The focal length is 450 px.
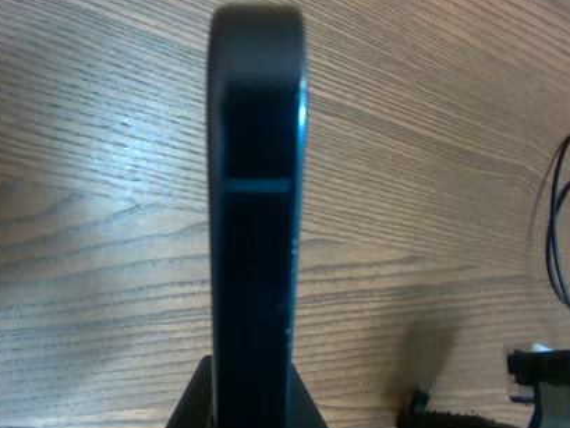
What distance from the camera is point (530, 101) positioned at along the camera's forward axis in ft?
1.43

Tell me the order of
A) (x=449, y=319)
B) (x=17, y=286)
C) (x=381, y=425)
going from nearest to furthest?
(x=17, y=286) < (x=381, y=425) < (x=449, y=319)

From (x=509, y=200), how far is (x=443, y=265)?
102 mm

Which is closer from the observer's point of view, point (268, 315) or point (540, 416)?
point (268, 315)

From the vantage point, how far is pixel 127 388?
25.4 cm

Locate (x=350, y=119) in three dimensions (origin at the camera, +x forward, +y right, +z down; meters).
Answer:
(0.319, 0.045, -0.066)

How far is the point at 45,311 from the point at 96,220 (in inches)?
2.09

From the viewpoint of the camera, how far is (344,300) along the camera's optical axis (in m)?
0.34

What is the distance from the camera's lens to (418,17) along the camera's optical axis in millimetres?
343

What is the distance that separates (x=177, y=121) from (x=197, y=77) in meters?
0.03

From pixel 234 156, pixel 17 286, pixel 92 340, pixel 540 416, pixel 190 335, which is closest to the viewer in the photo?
pixel 234 156

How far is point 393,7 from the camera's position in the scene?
0.33 meters

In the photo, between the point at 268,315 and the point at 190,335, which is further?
the point at 190,335

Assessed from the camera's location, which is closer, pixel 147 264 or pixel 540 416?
pixel 147 264

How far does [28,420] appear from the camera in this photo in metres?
0.23

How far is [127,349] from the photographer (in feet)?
0.82

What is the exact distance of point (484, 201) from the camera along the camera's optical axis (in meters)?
0.41

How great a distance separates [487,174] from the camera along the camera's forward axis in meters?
0.41

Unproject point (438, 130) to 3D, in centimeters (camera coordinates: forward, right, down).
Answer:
(37.1, 12.2, -6.7)

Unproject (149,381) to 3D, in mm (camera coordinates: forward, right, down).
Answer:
(261, -80, 99)

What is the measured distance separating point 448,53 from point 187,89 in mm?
222

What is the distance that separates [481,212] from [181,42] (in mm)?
302

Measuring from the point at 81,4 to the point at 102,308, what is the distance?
0.16 m
